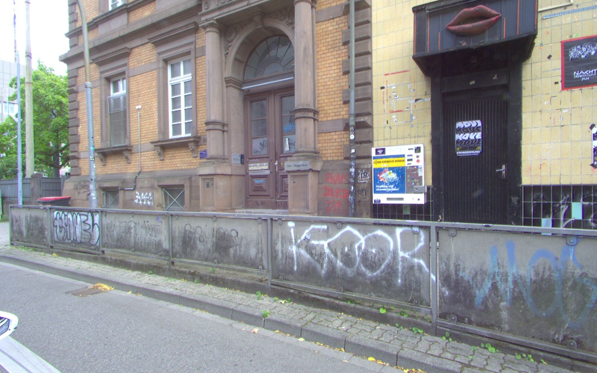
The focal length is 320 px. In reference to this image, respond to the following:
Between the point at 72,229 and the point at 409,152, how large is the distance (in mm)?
7087

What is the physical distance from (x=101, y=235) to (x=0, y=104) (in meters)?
85.1

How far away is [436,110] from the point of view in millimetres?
5923

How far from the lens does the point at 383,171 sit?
5.94 meters

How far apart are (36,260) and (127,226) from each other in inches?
101

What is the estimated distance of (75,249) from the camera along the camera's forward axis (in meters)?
6.85

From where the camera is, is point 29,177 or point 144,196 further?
point 29,177

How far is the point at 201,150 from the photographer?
350 inches

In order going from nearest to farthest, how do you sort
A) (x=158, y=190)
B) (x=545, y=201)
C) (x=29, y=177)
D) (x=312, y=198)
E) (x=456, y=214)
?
(x=545, y=201) < (x=456, y=214) < (x=312, y=198) < (x=158, y=190) < (x=29, y=177)

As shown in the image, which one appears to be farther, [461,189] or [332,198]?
[332,198]

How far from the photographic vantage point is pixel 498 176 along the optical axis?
18.4ft

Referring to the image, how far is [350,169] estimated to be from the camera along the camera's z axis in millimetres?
6593

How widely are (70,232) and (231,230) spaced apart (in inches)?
183

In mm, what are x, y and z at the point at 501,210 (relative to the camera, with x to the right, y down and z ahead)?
(3568, 407, 5602)

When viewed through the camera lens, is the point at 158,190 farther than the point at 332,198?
Yes

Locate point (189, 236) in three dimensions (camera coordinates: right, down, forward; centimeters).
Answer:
(-172, 77, 511)

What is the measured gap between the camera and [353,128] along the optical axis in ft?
21.2

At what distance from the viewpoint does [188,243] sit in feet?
16.8

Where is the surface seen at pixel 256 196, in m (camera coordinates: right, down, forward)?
(-1.13, 0.26, 8.65)

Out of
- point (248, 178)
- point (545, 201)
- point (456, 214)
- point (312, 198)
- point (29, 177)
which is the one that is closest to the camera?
point (545, 201)

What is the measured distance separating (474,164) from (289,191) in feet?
11.9

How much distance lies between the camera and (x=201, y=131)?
29.4 ft

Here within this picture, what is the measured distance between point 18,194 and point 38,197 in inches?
80.2
